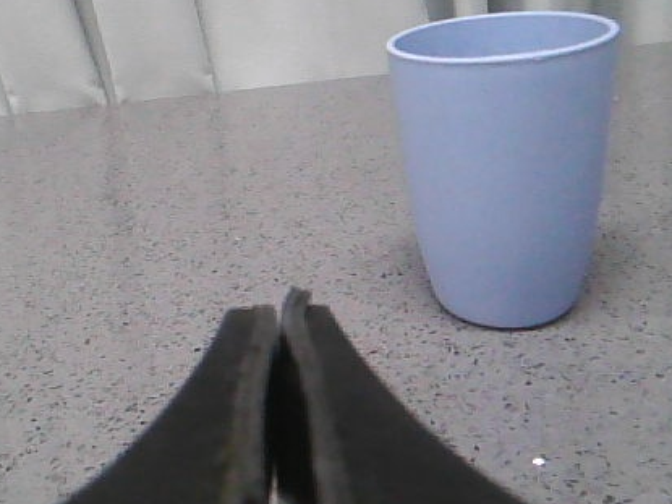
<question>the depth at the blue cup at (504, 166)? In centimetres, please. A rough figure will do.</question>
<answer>26 centimetres</answer>
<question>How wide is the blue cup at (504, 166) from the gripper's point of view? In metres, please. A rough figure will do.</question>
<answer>0.07 metres</answer>
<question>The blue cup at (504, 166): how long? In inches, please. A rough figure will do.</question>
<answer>5 inches</answer>
